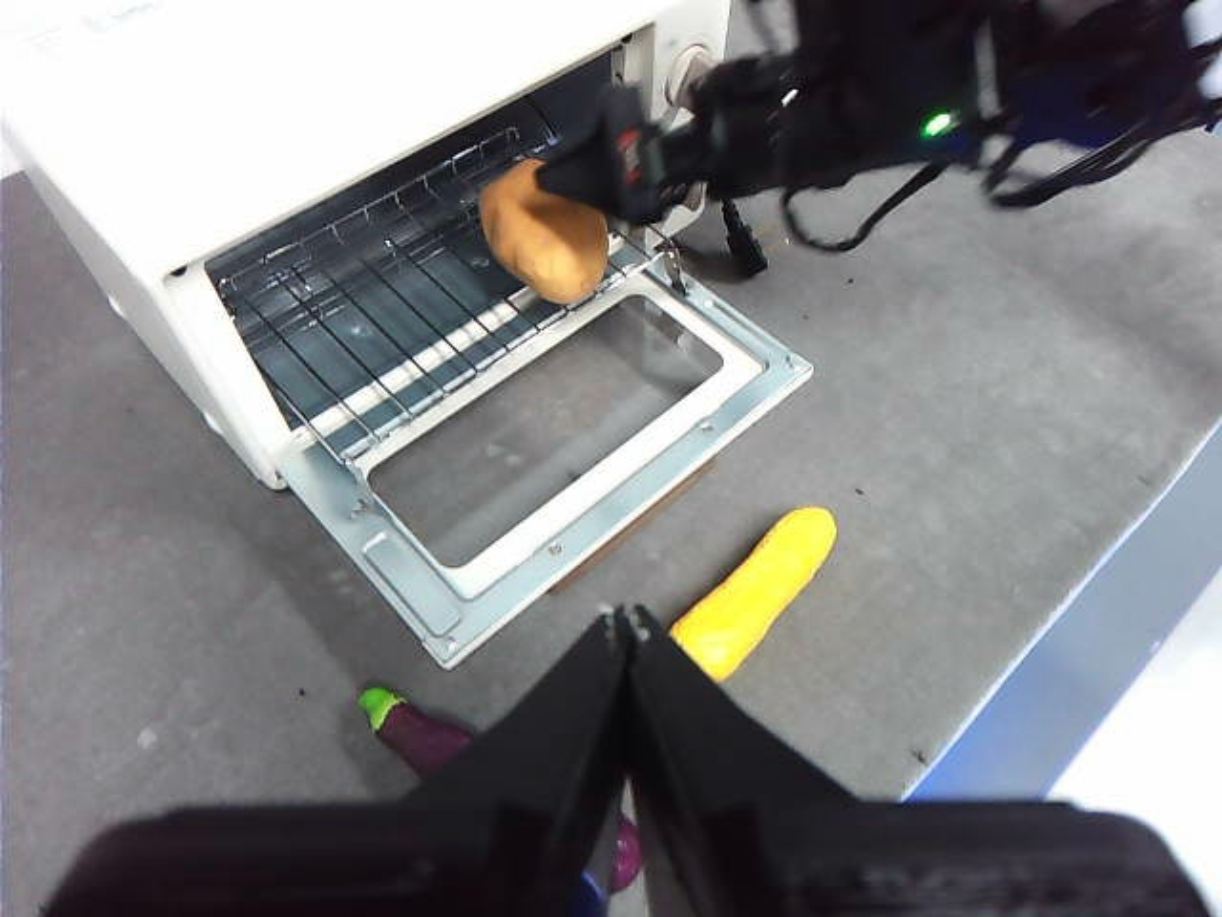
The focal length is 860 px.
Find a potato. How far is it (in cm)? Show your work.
Pixel: (548, 237)
Edge pixels: (490, 185), (598, 279)
Size in the image = sqrt((598 - 490)**2 + (279 - 185)**2) = 143 px
Physical size ~ 8.2 cm
Depth = focal length * physical size / size in the image = 860 * 8.2 / 143 = 49.3 cm
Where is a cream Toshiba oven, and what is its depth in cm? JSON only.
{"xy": [260, 172], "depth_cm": 39.0}
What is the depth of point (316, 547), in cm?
52.5
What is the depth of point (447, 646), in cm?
44.8
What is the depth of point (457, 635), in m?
0.451
